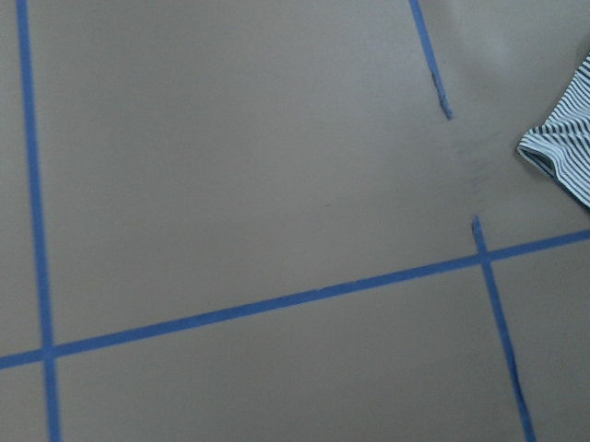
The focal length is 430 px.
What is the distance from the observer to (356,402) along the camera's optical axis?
15.09 inches

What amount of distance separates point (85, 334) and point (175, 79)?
0.822 feet

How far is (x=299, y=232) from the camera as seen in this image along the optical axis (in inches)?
15.98

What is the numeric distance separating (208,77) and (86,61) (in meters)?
0.117

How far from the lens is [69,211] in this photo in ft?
1.261

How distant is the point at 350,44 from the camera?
0.452 m

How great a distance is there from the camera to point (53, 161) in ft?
1.282

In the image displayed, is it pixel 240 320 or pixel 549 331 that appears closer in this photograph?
pixel 240 320

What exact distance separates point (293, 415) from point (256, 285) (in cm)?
11.8

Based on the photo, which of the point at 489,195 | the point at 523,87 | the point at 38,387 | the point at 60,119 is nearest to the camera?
the point at 38,387

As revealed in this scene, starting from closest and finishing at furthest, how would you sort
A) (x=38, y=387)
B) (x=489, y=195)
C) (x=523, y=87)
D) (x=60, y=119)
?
1. (x=38, y=387)
2. (x=60, y=119)
3. (x=489, y=195)
4. (x=523, y=87)

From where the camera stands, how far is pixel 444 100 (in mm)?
452

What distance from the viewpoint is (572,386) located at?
0.410 metres

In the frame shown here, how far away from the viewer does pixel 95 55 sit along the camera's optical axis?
41.4cm

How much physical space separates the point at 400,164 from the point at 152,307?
273mm

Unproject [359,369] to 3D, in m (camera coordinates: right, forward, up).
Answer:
(0.058, 0.389, -0.133)

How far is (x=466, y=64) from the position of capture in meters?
0.464

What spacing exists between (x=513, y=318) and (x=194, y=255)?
1.021 feet

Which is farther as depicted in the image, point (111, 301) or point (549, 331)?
point (549, 331)

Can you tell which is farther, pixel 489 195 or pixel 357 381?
pixel 489 195

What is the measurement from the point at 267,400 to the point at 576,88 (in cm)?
46.5

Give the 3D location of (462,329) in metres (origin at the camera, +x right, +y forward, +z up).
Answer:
(0.158, 0.408, -0.101)

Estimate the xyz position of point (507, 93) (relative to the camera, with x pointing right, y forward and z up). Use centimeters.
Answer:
(23.0, 46.4, 14.1)
